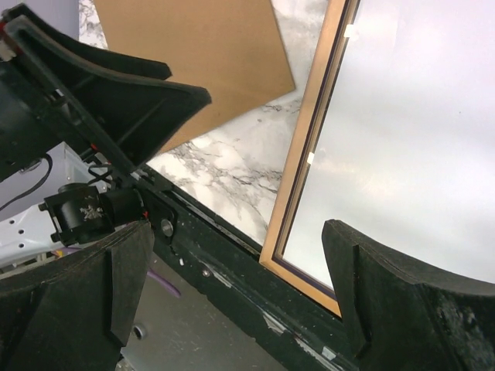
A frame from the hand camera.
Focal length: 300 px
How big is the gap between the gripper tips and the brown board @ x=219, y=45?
11.4 inches
